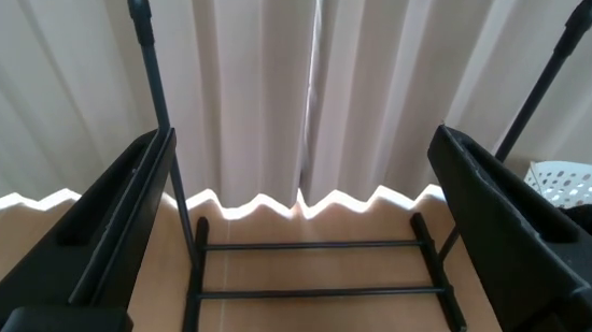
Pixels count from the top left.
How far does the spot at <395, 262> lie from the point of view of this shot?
Around 118.7 centimetres.
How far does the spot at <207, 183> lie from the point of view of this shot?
Around 124.9 centimetres.
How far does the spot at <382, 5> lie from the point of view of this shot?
Around 83.9 centimetres.
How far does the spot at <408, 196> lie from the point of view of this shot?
Around 133.0 centimetres.
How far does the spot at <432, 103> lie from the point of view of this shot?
Around 105.2 centimetres.
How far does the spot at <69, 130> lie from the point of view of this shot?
Around 103.0 centimetres.
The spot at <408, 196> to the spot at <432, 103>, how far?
It's about 40.5 centimetres.
